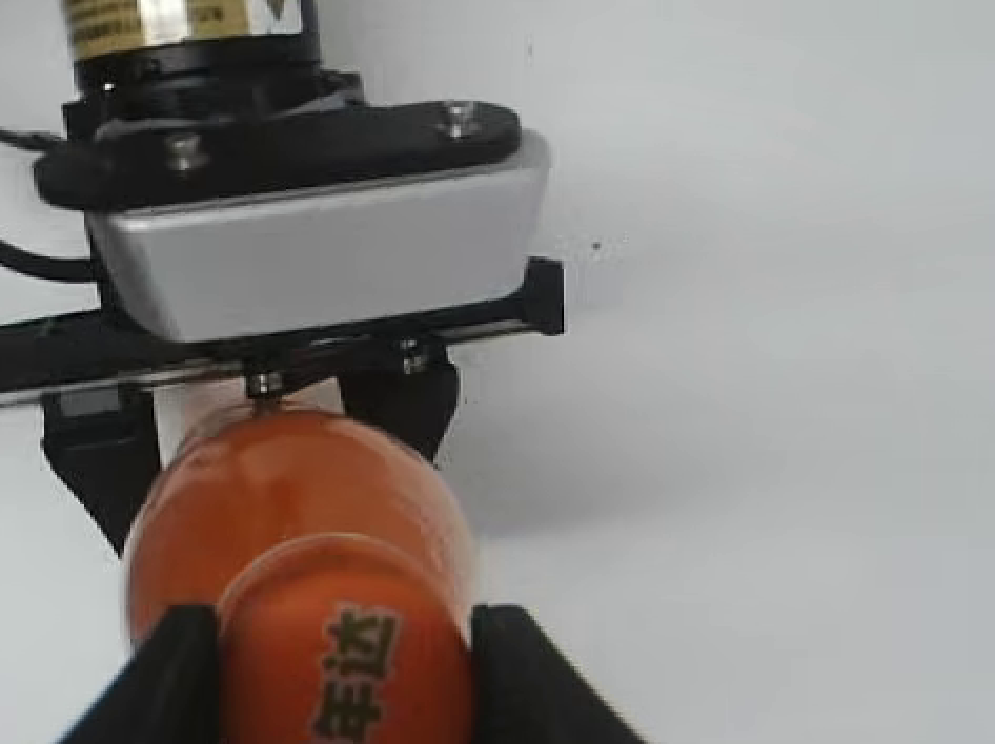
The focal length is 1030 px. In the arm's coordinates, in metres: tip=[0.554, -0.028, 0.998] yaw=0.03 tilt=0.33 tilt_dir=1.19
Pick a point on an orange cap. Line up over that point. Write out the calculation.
Orange cap: pixel (348, 709)
Going straight down, the gripper lands at: (348, 683)
Error right in the image ≈ -0.002 m
Error up in the image ≈ 0.003 m
Image right, in the arm's axes = (cos(yaw), sin(yaw)) = (cos(0.03), sin(0.03)) = (1.000, 0.030)
Image up, in the arm's axes = (-sin(yaw), cos(yaw)) = (-0.030, 1.000)
Move = error right × image right + error up × image up = -0.002 × (1.000, 0.030) + 0.003 × (-0.030, 1.000) = (-0.002, 0.003) m
Goal = tip + move = (0.554, -0.028) + (-0.002, 0.003) = (0.552, -0.025) m
Distance to move = √((-0.002)² + 0.003²) = 0.004 m
Already lined up (within 0.02 m)? 0.004 < 0.02, so yes
